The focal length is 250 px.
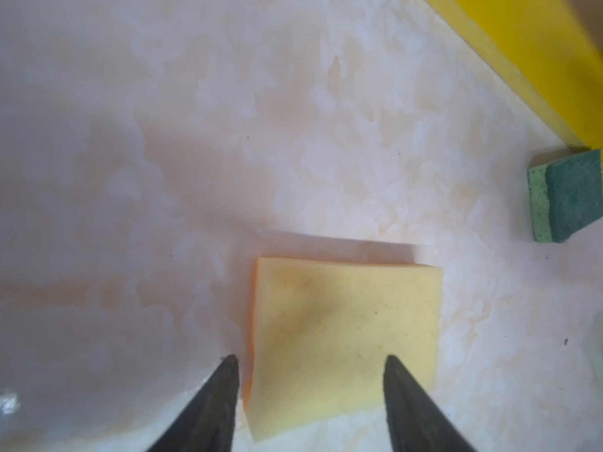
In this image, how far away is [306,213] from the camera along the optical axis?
13.8cm

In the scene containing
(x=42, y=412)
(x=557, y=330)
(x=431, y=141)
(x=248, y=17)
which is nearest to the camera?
(x=42, y=412)

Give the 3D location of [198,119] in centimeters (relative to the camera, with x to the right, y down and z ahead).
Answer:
(-4.6, -4.5, 11.6)

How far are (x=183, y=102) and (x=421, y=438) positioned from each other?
0.139 meters

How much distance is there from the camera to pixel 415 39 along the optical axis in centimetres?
17.2

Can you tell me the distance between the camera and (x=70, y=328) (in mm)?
98

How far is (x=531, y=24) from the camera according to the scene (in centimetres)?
21.4

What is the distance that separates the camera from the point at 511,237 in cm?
22.6

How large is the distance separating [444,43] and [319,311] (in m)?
0.203

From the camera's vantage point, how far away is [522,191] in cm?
23.3

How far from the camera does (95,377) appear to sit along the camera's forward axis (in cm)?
10.1

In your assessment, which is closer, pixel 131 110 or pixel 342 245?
pixel 131 110

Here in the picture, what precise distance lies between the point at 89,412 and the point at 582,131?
0.446 metres

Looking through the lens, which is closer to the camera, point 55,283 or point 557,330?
point 55,283

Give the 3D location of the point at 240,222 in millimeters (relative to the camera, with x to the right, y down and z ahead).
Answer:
(-29, -2, 124)

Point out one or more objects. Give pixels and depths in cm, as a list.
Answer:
- loose yellow sponge (343,344): 12.2 cm

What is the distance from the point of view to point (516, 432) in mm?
233

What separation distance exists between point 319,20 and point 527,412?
36.4 centimetres
